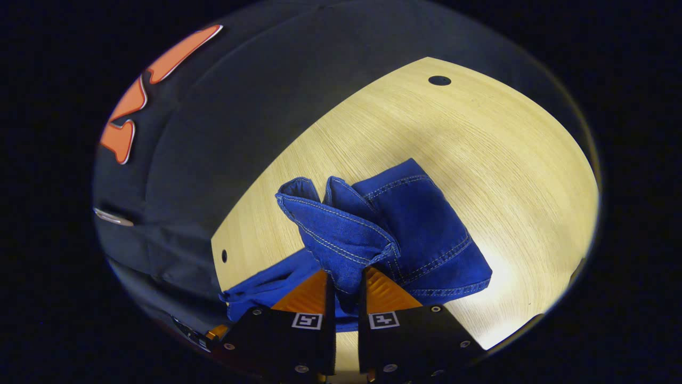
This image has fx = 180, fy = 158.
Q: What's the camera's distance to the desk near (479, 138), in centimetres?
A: About 20.5 cm.
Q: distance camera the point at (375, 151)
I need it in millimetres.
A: 299 mm from the camera.
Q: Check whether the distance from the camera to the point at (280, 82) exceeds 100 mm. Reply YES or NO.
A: YES
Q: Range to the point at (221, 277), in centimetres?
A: Maybe 45.0 cm.
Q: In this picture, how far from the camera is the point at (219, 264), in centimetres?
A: About 47.7 cm.
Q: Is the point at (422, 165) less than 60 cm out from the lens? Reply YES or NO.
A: YES
